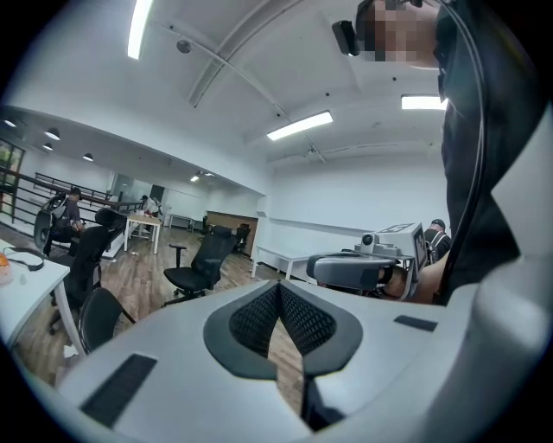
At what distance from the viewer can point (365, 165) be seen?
236.6 centimetres

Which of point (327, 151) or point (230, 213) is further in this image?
point (230, 213)

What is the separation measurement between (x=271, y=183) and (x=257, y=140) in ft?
4.52

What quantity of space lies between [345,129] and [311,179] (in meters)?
1.40

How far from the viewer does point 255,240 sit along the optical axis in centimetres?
405.9

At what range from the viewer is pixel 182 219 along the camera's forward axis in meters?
5.33

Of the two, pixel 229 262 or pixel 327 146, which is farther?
pixel 229 262

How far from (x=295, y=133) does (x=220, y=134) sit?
5.754ft

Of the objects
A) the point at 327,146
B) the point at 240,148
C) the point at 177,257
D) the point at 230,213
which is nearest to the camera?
the point at 177,257

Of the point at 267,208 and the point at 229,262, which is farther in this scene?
the point at 267,208

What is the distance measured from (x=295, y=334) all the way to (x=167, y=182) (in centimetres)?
665.0

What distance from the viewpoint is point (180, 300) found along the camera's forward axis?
1.18 m

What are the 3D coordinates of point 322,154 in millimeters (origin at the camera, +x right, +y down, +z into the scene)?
(1096, -1473, 2773)

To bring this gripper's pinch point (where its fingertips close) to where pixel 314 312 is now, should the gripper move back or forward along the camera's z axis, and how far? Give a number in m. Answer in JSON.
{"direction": "back", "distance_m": 0.041}

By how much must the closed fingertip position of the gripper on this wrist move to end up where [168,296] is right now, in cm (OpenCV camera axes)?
(-142.0, 99.1, 117.2)

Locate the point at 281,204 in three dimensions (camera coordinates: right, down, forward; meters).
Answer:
(0.157, -0.366, 3.653)

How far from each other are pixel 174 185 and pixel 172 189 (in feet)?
0.73

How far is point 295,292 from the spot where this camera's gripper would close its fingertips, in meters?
0.03

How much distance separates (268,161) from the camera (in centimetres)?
375.4

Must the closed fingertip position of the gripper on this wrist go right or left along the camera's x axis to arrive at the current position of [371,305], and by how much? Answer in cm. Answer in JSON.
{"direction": "right", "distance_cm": 4.5}

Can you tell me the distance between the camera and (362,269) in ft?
0.36

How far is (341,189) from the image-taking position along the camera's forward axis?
2.63 metres

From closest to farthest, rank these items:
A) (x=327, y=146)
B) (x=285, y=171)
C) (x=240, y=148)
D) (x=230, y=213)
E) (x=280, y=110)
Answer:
1. (x=280, y=110)
2. (x=327, y=146)
3. (x=240, y=148)
4. (x=285, y=171)
5. (x=230, y=213)

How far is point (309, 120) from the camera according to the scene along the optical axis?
163.7cm

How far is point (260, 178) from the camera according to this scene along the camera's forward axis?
144.21 inches

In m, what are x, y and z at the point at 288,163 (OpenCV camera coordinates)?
(0.361, -1.575, 3.595)

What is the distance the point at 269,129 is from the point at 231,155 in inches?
43.40
